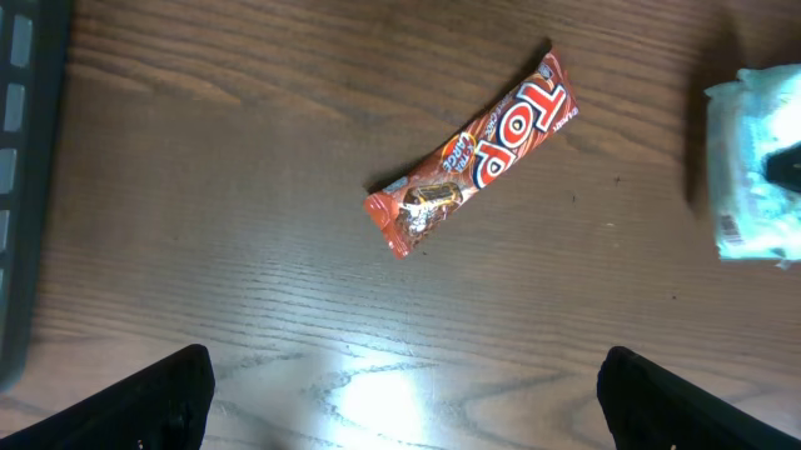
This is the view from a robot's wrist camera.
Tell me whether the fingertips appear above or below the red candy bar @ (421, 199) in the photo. The fingertips appear below the red candy bar @ (421, 199) in the photo.
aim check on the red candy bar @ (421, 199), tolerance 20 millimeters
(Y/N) N.
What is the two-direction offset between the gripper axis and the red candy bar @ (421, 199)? Shift 12 millimeters right and 35 millimeters down.
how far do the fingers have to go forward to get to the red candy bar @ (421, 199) About 190 millimeters along the axis.
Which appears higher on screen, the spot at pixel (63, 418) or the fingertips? The fingertips are higher in the image.
